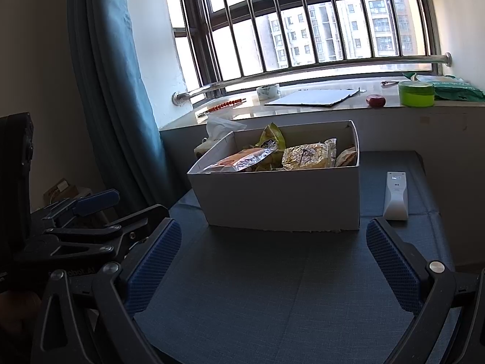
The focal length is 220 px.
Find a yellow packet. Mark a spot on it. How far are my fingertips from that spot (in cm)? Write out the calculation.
Where the fingertips would meet: pixel (273, 217), depth ≈ 12.9 cm
Yellow packet: pixel (308, 155), depth ≈ 37.3 cm
Ahead = object depth - fingertip depth = 37.3 - 12.9 = 24.4 cm
Right of the fingertips ≈ 6.2 cm
Down from the fingertips ≈ -3.7 cm
Distance = sqrt(ahead^2 + right^2 + down^2) = sqrt(24.4^2 + 6.2^2 + (-3.7)^2) = 25.4 cm
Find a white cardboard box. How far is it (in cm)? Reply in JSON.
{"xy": [287, 202], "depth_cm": 33.7}
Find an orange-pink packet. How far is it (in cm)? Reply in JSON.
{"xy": [239, 159], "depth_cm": 38.1}
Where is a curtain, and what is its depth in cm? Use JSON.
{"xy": [108, 68], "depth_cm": 56.6}
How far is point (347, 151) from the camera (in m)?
0.391
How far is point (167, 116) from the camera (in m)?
0.917
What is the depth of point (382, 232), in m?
0.087
